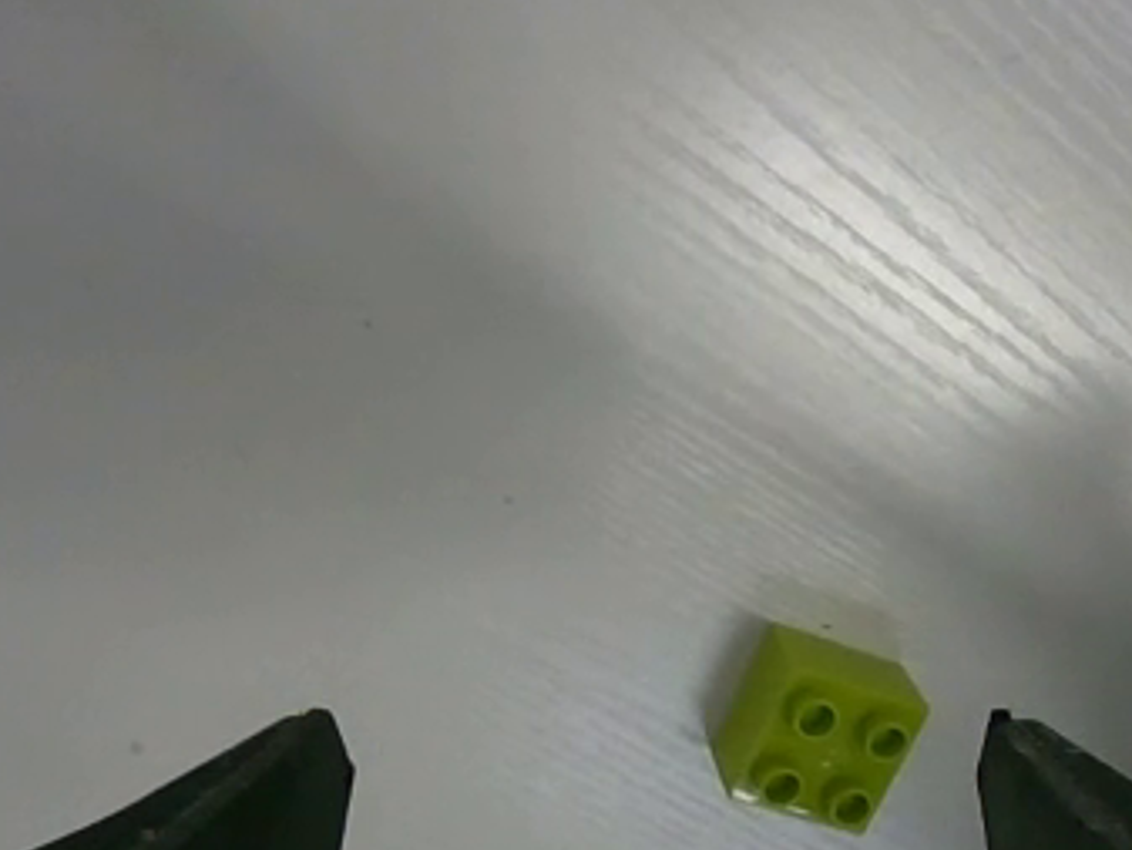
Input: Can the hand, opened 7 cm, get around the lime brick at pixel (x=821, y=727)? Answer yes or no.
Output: Yes.
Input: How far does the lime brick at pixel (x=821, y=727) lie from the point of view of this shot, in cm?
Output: About 25.4 cm.
